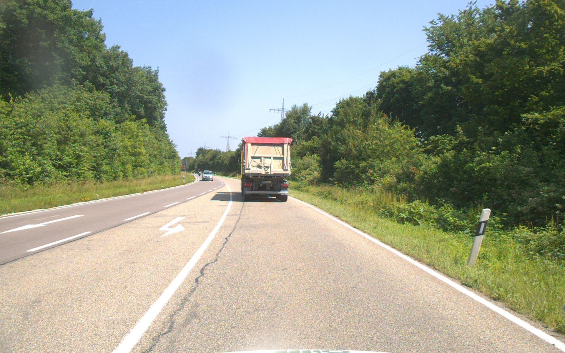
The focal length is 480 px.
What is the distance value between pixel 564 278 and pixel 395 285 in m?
2.44

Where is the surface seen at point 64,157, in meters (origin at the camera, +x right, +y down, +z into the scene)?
(-14.39, -1.01, 30.71)

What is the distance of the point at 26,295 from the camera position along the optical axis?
5.88m

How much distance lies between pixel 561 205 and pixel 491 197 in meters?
4.28

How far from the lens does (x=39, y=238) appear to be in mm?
10652

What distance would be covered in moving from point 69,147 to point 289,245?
27204mm

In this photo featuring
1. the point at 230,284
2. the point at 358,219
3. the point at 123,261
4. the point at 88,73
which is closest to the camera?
the point at 230,284

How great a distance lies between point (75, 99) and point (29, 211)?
22322 mm

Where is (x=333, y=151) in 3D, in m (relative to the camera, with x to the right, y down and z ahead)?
(4.19, -1.97, 43.31)

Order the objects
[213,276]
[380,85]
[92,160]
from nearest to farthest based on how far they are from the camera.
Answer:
[213,276] → [92,160] → [380,85]

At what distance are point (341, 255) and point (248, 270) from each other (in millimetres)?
2226

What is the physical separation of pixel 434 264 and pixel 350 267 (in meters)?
1.55

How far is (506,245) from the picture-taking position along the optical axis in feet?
30.0

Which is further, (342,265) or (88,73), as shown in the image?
(88,73)

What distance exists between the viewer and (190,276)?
7.11 m

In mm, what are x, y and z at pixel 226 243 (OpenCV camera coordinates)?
(-1343, 1473, 10458)

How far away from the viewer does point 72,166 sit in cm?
3188

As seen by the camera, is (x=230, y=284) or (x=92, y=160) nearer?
(x=230, y=284)

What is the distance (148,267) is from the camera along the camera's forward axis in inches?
298

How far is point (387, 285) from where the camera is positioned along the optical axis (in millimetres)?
6772

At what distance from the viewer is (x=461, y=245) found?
1088cm

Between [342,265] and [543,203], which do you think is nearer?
[342,265]

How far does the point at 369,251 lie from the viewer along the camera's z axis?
966 cm
